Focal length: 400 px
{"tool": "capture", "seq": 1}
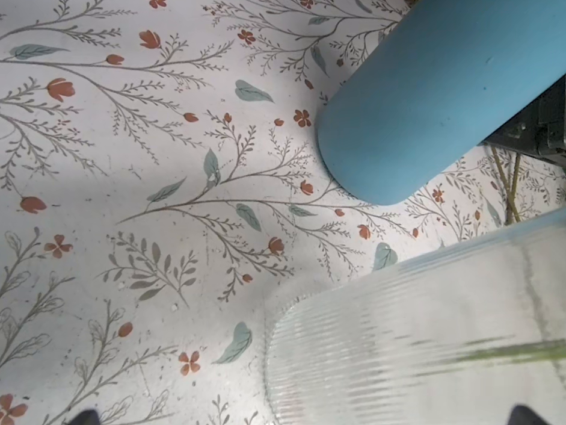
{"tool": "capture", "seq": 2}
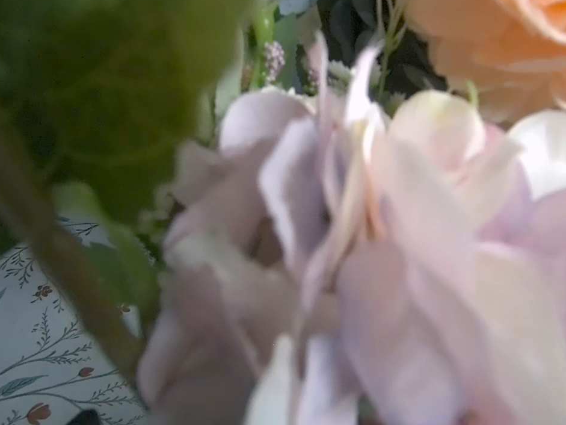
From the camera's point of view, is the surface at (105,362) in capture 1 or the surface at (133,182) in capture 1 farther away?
Looks like the surface at (133,182) in capture 1.

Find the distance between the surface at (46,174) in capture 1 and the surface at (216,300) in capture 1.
Looks like 119 mm.

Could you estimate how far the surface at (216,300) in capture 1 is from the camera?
It's 251 mm away.

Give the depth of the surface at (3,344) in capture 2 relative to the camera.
Estimated at 350 mm.

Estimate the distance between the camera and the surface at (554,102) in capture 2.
Depth: 81 mm.

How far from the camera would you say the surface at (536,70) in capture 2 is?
Looks like 77 mm.

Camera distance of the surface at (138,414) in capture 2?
Close to 341 mm.

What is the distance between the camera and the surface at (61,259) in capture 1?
I'd estimate 226 mm.

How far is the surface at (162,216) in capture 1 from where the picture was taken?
Around 257 mm.

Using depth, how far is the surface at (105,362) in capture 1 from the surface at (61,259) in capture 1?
Somewhere around 57 mm.

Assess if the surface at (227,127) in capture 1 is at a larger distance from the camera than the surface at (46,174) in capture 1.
Yes

